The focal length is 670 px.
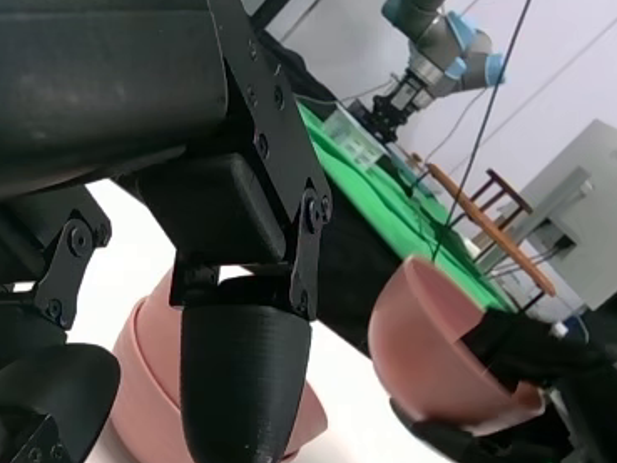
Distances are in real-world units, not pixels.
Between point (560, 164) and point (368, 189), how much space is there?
968 millimetres

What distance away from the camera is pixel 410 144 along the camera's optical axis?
2103 mm

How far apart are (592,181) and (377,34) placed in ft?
2.285

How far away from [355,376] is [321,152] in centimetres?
46.2

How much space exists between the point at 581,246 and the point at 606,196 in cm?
13.6

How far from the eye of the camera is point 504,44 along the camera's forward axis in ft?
7.179

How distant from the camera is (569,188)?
69.26 inches

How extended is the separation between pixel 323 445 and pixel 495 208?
1.175m

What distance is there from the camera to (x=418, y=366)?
36.3 cm

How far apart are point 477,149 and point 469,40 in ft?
2.629

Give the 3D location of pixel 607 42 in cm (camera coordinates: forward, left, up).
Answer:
(222.1, -92.1, 58.0)

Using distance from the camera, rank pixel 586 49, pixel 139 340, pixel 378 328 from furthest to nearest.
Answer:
1. pixel 586 49
2. pixel 378 328
3. pixel 139 340

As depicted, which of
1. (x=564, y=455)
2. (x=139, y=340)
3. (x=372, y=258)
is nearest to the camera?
(x=139, y=340)

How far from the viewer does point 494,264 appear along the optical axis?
1.535 meters

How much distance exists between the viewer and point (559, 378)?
0.335m

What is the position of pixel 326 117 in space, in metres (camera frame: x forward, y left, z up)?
(1.244, -0.030, 0.205)

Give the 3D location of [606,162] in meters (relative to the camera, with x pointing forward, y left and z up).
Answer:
(1.742, -0.731, 0.165)

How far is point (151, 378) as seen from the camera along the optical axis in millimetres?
297

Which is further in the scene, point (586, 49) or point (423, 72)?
point (586, 49)

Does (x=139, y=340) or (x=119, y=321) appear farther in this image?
(x=119, y=321)

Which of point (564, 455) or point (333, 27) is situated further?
point (333, 27)

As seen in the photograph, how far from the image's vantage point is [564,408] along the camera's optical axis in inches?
13.03

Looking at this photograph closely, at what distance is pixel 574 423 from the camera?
327 millimetres
